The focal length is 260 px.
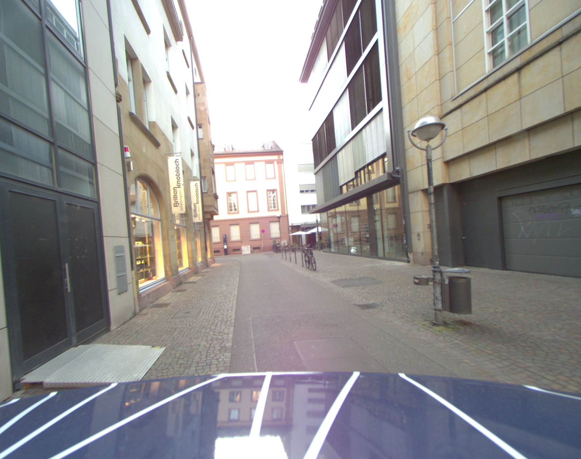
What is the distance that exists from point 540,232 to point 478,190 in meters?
2.23

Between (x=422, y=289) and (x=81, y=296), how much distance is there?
5.55 m

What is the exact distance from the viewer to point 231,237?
34515 millimetres

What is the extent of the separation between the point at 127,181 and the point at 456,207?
1069 centimetres

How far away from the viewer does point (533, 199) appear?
25.4 ft

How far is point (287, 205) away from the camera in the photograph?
35.9 meters

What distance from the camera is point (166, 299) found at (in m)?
7.73

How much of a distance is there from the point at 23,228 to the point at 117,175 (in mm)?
2756

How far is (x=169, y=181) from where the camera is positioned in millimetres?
9435

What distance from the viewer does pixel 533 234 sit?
25.6 ft

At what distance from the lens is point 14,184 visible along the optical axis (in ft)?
11.3

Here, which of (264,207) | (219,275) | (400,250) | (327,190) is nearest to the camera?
(219,275)

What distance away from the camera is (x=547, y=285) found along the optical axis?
7045 millimetres

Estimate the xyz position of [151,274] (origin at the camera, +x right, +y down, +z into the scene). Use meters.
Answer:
(-4.86, 1.57, 8.49)

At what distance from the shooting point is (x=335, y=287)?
893cm

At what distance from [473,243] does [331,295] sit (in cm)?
566

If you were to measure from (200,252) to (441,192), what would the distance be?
13421mm

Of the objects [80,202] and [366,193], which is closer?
[80,202]

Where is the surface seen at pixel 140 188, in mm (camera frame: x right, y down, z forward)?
(-4874, -1313, 8026)

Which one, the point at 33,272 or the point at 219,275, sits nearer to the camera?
the point at 33,272

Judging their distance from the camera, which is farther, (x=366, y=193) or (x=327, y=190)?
(x=327, y=190)

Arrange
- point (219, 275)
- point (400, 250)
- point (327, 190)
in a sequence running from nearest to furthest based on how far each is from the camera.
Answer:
point (219, 275) < point (400, 250) < point (327, 190)

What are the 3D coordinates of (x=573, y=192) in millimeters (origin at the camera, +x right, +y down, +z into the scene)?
(6782, -857, 6906)
